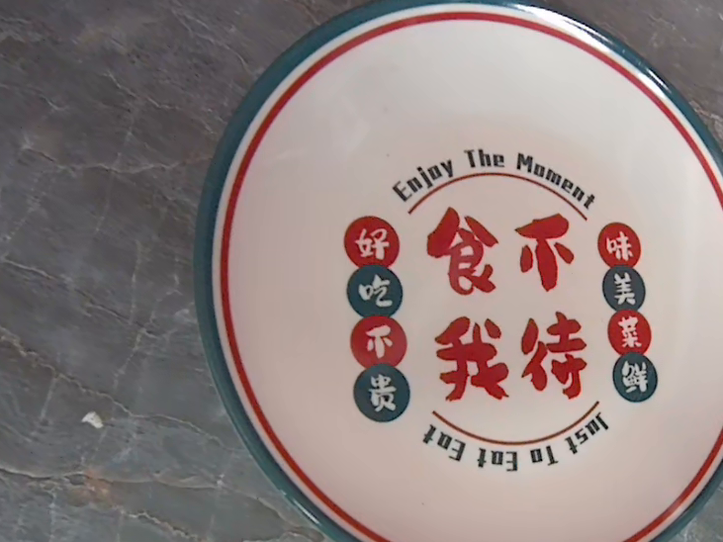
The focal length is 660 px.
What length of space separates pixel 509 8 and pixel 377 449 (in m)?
0.159

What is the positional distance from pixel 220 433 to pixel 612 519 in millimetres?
136

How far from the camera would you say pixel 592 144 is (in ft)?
0.863

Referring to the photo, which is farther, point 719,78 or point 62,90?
point 719,78

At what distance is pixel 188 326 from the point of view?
0.253 m

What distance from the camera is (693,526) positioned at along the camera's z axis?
23.9 centimetres

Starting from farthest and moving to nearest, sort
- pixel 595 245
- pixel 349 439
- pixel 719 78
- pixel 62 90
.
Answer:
1. pixel 719 78
2. pixel 62 90
3. pixel 595 245
4. pixel 349 439

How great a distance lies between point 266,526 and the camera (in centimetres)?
23.5

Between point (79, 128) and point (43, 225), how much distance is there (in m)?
0.034

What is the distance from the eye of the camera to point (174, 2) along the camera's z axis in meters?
0.286

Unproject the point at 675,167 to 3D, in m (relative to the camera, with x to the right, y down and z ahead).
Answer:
(0.125, -0.040, 0.253)

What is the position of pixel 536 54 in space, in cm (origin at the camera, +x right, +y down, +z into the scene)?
(6.9, -7.8, 26.3)

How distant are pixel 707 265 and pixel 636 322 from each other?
0.122 feet

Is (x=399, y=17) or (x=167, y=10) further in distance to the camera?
(x=167, y=10)

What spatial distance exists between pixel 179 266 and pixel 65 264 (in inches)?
1.28

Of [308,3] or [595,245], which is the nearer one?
[595,245]

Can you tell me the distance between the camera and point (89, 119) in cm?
27.1

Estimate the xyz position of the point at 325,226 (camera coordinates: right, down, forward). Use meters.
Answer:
(-0.009, -0.013, 0.246)

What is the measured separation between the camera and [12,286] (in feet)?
0.831

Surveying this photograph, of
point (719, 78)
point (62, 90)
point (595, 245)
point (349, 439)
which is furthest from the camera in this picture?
point (719, 78)

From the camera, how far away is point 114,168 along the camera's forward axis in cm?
26.7

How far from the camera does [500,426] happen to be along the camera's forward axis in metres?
0.230

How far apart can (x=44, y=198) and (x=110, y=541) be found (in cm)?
10.6
